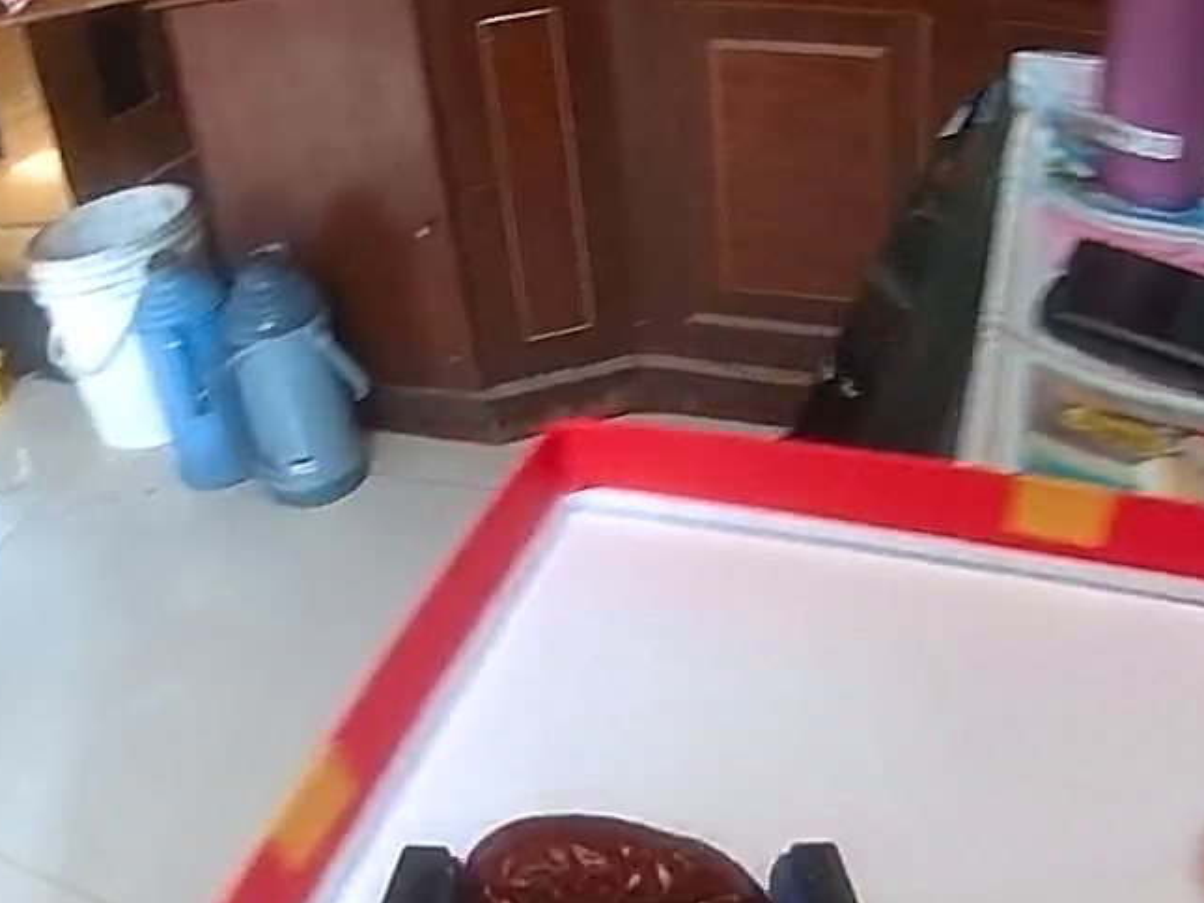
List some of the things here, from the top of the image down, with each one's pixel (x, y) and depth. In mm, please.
white plastic bucket: [88, 269]; 1575 mm
blue thermos flask: [178, 310]; 1521 mm
blue thermos flask: [295, 387]; 1532 mm

